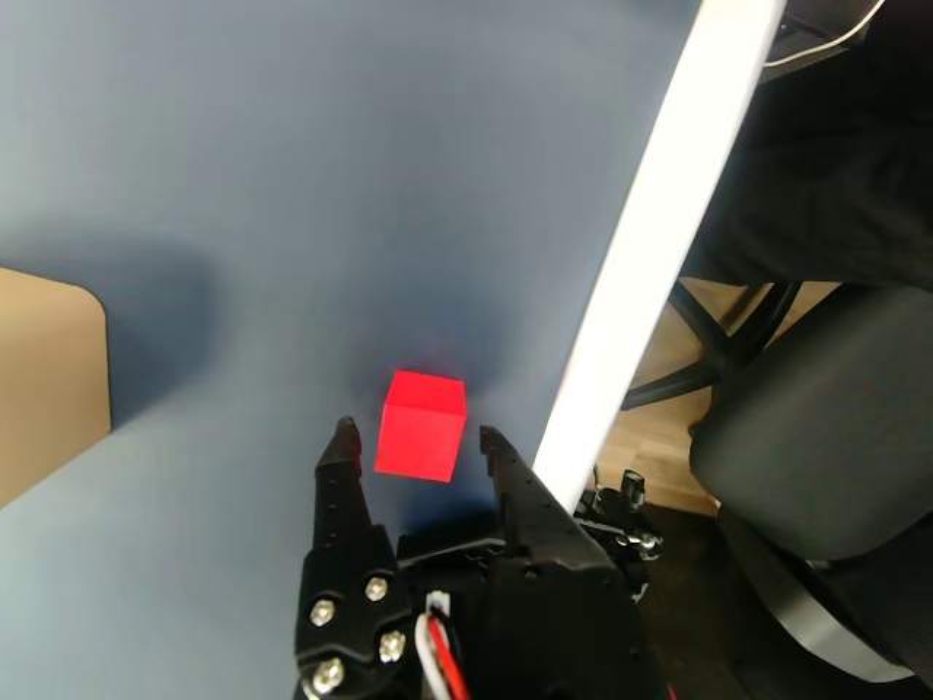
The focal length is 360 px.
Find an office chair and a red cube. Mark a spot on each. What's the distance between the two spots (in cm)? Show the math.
Office chair: at (815, 481), depth: about 38.9 cm
Red cube: at (420, 425), depth: about 14.0 cm
Offset in the image plane: about 42.4 cm
Depth offset = 38.9 - 14.0 = 24.9 cm
Straight-line distance = sqrt(offset in the image plane^2 + depth offset^2) = sqrt(42.4^2 + 24.9^2) = 49.2 cm
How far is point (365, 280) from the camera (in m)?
0.159
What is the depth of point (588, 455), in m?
0.186
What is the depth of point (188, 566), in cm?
18.7
